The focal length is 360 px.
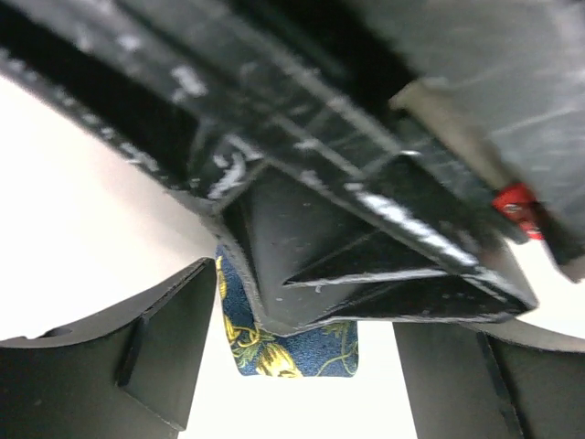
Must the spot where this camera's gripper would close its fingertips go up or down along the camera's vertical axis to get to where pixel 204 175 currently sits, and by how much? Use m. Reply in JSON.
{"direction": "up", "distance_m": 0.025}

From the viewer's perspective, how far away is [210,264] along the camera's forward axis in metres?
0.142

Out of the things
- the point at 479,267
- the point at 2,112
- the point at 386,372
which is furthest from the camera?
the point at 386,372

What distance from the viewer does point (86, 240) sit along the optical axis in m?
0.155

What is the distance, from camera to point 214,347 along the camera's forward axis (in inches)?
6.79

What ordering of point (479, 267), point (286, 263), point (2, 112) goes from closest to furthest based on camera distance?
1. point (479, 267)
2. point (286, 263)
3. point (2, 112)

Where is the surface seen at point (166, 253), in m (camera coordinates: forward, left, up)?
(0.157, 0.058, -0.015)

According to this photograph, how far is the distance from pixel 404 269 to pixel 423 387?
63 millimetres

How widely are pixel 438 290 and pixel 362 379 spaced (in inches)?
5.02

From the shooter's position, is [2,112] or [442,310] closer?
[442,310]

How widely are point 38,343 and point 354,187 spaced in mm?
61

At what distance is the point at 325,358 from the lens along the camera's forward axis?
0.394 feet

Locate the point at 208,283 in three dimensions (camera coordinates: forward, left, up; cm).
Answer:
(13.9, 3.4, -2.5)

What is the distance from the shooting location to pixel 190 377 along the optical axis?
0.383 ft

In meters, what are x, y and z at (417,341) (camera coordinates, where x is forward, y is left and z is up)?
(0.109, -0.037, -0.037)

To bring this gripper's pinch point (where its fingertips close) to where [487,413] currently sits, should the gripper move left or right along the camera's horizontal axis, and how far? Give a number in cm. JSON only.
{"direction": "right", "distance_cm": 3.6}

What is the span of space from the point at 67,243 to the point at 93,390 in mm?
114

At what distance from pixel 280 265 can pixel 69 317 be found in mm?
144

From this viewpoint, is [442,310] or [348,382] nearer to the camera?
[442,310]

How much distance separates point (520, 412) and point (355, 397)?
13.4cm

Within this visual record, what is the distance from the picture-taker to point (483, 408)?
0.069 metres

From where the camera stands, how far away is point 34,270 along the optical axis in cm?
16.0

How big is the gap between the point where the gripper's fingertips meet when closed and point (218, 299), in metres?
0.044

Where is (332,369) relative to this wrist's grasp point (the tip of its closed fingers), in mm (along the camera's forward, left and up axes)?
(-29, -11, -31)

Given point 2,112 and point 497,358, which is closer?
point 497,358

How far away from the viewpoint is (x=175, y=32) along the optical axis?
0.088 feet

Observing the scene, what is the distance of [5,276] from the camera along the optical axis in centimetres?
16.1
